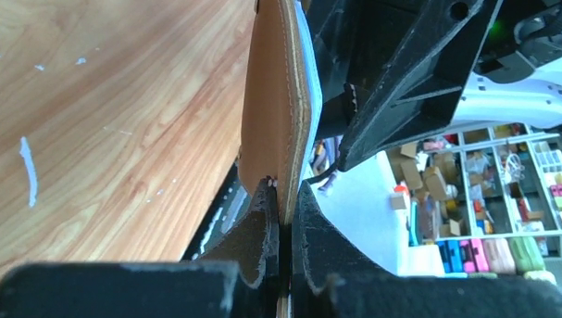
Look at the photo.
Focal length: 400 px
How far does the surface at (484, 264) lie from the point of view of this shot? Roughly 384.8 cm
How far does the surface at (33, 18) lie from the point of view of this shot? Roughly 20.7 cm
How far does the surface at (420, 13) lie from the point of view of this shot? Roughly 16.6 cm
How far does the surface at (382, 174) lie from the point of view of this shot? Roughly 83.6 cm
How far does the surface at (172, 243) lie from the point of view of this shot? Roughly 27.2 cm
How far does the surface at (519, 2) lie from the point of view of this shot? Roughly 25.6 cm
